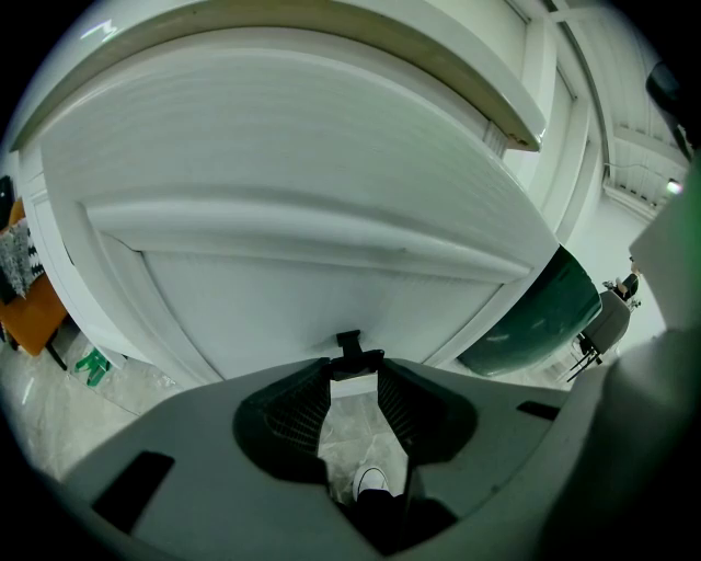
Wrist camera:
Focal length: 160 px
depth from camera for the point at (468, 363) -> The distance from the camera to the point at (468, 363) is 0.701 meters.
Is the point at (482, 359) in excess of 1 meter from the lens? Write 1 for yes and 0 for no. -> 0
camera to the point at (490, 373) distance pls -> Looking through the camera, the point at (490, 373) is about 0.636 meters away.
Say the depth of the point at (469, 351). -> In this image, the depth of the point at (469, 351) is roughly 0.679 meters.
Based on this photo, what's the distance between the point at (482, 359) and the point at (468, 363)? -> The estimated distance from the point at (468, 363) to the point at (482, 359) is 0.079 meters.
